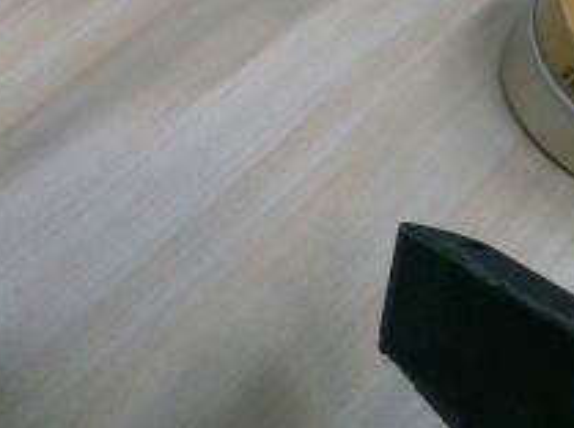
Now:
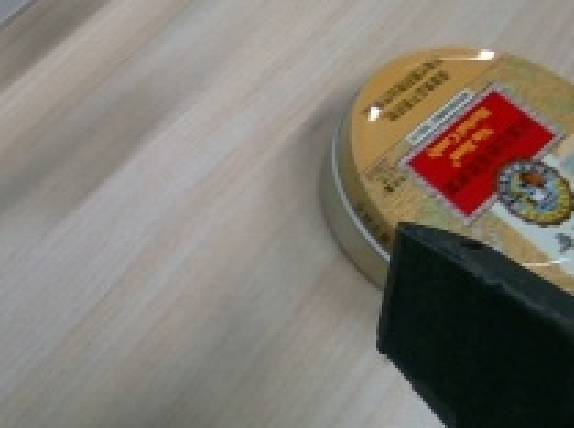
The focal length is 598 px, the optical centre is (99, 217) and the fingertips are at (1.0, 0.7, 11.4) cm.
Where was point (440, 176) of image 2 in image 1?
out of view
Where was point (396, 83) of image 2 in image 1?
out of view
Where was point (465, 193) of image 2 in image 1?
out of view
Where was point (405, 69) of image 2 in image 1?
out of view
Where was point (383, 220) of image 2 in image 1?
out of view
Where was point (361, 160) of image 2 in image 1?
[573, 21]
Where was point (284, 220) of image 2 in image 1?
[460, 100]
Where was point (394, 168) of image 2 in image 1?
out of view
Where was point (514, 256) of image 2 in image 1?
out of view
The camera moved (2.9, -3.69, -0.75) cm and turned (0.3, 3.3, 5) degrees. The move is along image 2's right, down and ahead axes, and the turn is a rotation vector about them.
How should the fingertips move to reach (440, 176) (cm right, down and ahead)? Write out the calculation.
Same point in image 1: out of view, so can't triangulate
Estimated depth ≈ 14.0 cm
Right of the camera = (x − centre x) × depth / focal length = (440 − 99) × 14.0 / 598 = 8.0 cm
Down from the camera = (y − centre y) × depth / focal length = (176 − 217) × 14.0 / 598 = -1.0 cm
Offset = (right, down, depth) − fingertips = (8.0, -1.0, 14.0) − (1.0, 0.7, 11.4) = (7.0, -1.7, 2.6) cm
Would the fingertips close on that exact spot? no
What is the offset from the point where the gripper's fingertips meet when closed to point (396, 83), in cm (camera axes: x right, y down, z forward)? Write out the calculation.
Same point in image 1: out of view, so can't triangulate
Estimated depth ≈ 15.2 cm
Right of the camera = (x − centre x) × depth / focal length = (396 − 99) × 15.2 / 598 = 7.5 cm
Down from the camera = (y − centre y) × depth / focal length = (83 − 217) × 15.2 / 598 = -3.4 cm
Offset = (right, down, depth) − fingertips = (7.5, -3.4, 15.2) − (1.0, 0.7, 11.4) = (6.5, -4.1, 3.8) cm
Would the fingertips close on that exact spot? no
